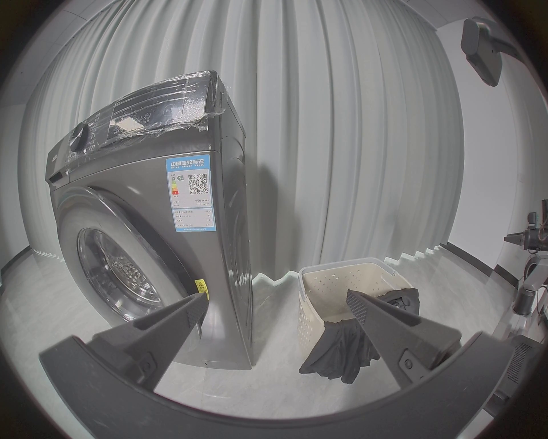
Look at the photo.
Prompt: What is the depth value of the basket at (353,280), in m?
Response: 0.578 metres

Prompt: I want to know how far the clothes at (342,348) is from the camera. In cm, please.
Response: 28.2 centimetres

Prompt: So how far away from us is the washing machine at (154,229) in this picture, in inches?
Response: 8.0 inches

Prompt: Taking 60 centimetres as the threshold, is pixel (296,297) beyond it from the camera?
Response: Yes

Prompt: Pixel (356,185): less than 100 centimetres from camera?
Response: Yes

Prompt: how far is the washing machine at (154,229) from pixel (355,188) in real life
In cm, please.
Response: 89.1 centimetres

